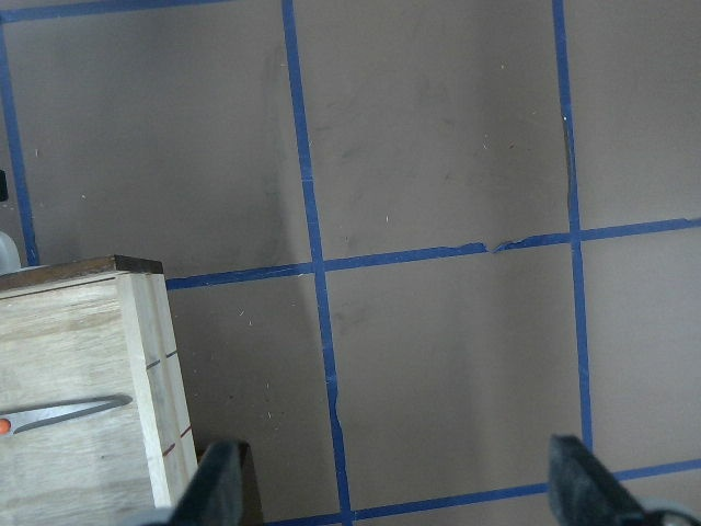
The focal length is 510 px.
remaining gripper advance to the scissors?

The scissors are 0.166 meters ahead.

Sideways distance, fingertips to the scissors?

Should be 0.229 meters left.

